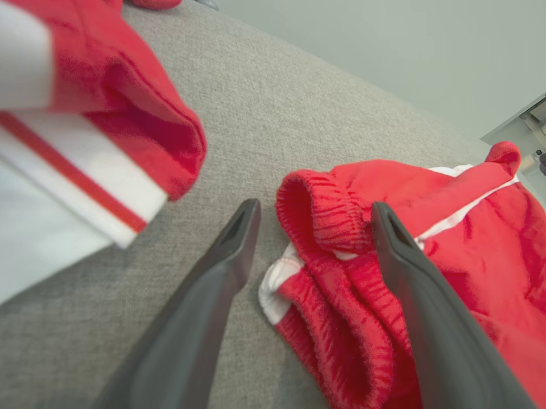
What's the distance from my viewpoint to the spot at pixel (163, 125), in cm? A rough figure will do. 7 centimeters.
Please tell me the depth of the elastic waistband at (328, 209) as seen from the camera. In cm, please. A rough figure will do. Roughly 10 centimeters.
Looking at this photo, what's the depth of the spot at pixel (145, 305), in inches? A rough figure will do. It's about 3 inches away.
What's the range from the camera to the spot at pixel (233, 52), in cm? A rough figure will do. Close to 19 centimeters.
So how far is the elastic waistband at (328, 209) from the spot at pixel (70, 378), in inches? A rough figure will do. Approximately 3 inches.
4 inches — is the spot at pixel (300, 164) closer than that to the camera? Nope
